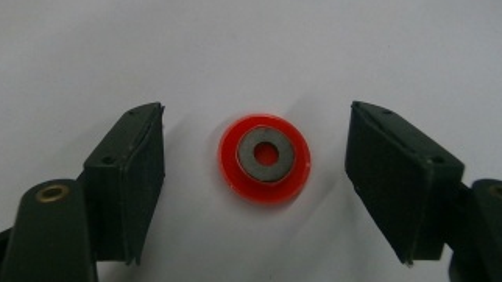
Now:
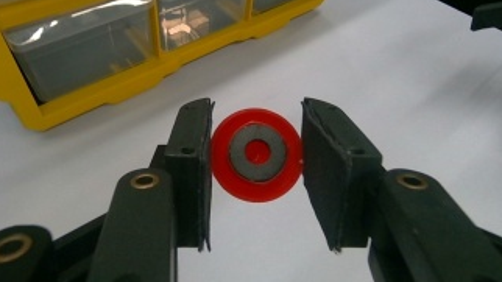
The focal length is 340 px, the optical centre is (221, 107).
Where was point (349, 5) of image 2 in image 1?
out of view
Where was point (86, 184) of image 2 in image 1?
out of view
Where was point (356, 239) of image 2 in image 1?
on the gripper
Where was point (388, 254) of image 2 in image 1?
on the gripper
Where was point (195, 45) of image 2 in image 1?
out of view
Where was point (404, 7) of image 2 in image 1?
out of view
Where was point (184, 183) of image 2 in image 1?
on the gripper
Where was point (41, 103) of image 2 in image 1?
out of view
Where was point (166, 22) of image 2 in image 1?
out of view
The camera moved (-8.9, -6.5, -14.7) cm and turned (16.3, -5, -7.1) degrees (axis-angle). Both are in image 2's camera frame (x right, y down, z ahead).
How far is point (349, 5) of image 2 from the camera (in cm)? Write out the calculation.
In image 1: out of view, so can't triangulate
Estimated depth ≈ 48.8 cm
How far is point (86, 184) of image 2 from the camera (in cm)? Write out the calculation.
In image 1: out of view, so can't triangulate
Estimated depth ≈ 27.5 cm
